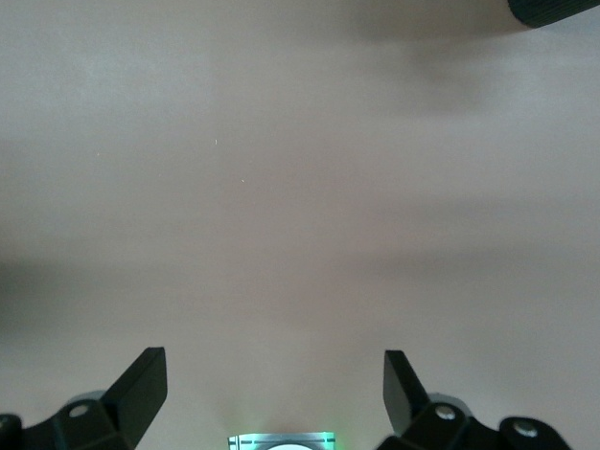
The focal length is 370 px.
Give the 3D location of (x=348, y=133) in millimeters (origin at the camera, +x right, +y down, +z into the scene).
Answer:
(70, -133, 537)

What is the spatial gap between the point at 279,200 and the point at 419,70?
27.2 cm

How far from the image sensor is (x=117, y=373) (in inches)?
25.15

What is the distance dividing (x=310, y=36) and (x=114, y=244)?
0.42 meters

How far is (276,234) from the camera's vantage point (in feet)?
1.89

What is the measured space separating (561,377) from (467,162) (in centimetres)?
44.3

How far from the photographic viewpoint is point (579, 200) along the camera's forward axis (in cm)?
57.0

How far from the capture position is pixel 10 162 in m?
0.54

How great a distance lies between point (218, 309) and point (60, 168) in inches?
12.48

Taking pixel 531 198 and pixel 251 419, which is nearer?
pixel 531 198

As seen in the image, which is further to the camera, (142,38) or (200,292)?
(200,292)

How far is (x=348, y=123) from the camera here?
0.53m

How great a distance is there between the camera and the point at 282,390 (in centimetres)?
65.3

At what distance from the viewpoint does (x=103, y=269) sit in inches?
23.10

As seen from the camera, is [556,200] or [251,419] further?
[251,419]

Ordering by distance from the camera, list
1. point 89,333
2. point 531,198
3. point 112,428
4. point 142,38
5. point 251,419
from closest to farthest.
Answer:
point 112,428 → point 142,38 → point 531,198 → point 89,333 → point 251,419

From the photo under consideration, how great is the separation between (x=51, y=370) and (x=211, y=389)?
0.28 m

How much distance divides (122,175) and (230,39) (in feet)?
0.82

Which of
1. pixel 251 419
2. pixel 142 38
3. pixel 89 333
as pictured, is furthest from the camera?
pixel 251 419

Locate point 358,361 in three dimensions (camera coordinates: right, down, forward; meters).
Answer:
(0.102, 0.237, 0.640)

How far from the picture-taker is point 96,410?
0.358ft

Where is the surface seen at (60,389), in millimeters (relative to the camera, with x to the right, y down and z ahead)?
(-418, 287, 646)

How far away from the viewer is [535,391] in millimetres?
664
